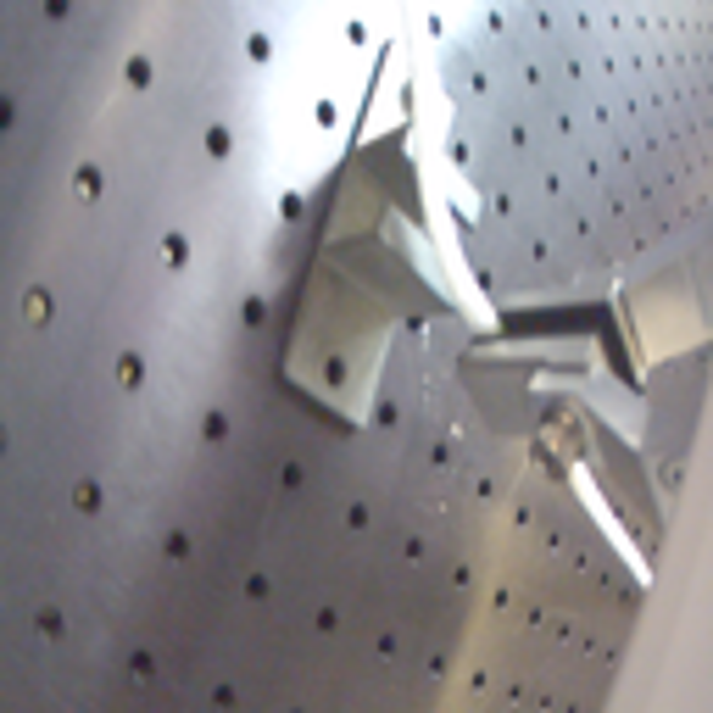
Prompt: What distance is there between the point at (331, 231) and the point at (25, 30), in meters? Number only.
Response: 0.09

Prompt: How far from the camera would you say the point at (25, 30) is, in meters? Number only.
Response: 0.11

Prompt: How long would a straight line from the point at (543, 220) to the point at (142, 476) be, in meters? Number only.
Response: 0.17

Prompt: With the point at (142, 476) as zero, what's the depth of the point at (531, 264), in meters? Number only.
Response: 0.09

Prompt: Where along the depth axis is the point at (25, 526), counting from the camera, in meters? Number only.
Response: 0.12

